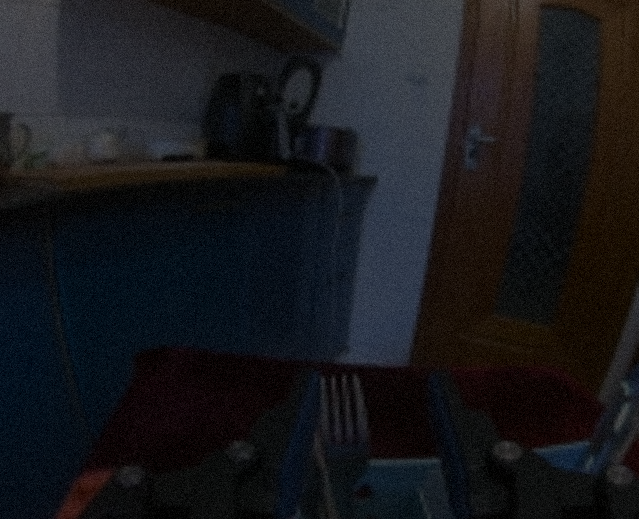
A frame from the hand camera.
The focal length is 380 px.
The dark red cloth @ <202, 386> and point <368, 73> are 1.40 m apart.
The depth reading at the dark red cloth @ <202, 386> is 0.38 m.
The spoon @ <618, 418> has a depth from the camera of 0.16 m.
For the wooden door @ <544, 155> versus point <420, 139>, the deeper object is point <420, 139>.
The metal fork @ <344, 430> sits 0.17 m from the camera.
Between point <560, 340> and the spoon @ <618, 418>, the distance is 1.36 m.
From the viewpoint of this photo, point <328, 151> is 1.31 m away.
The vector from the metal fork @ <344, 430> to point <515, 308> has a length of 1.39 m.
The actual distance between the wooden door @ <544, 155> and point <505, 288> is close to 0.54 m.
